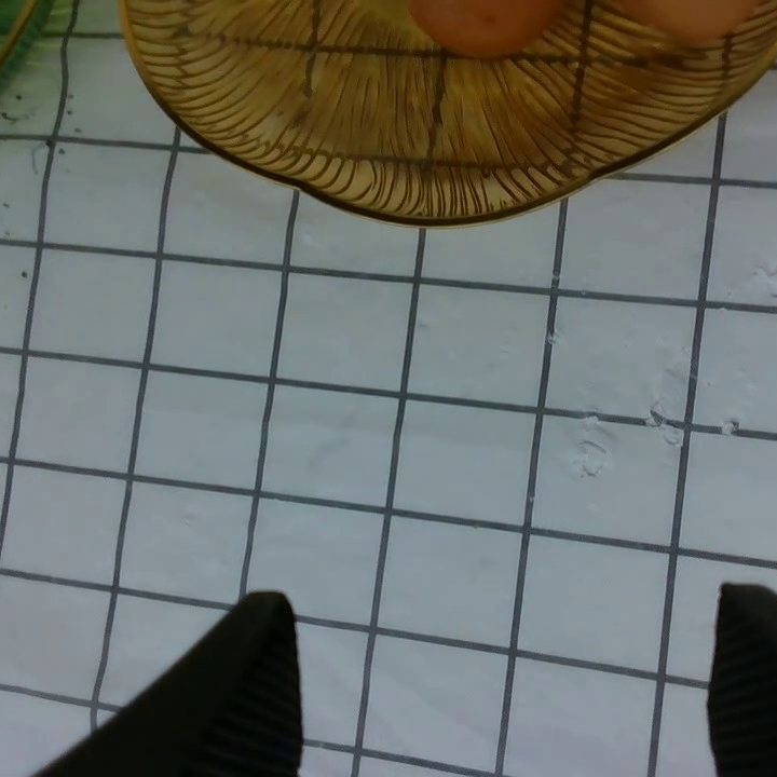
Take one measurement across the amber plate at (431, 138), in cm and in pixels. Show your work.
Actual size: about 17.5 cm
Edge pixels: (167, 113), (720, 113)
Size in the image = 720 - 167 = 553 px
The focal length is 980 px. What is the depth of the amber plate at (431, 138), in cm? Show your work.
Depth = focal length * actual size / size in the image = 980 * 17.5 / 553 = 31.0 cm
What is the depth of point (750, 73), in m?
0.285
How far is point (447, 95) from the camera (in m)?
0.339
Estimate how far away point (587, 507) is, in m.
0.320
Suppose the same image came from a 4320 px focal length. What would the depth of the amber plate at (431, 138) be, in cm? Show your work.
Depth = focal length * actual size / size in the image = 4320 * 17.5 / 553 = 136.7 cm
